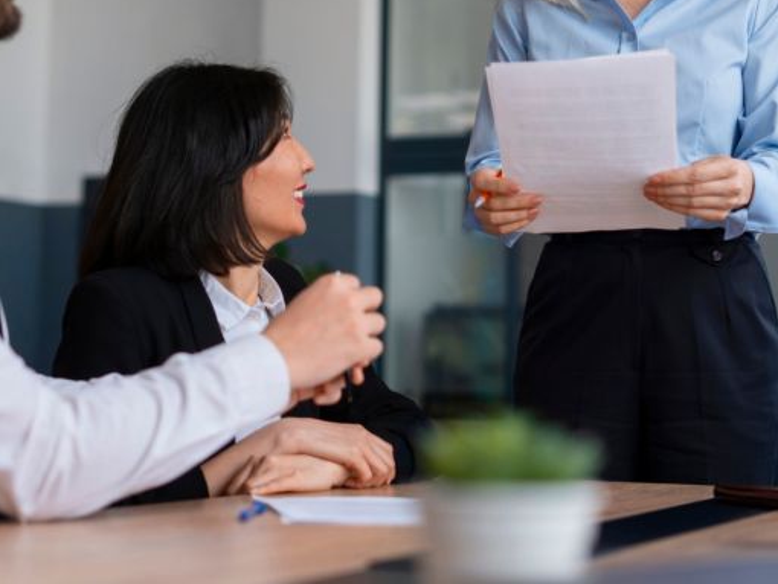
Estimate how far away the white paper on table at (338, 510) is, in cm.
168.4
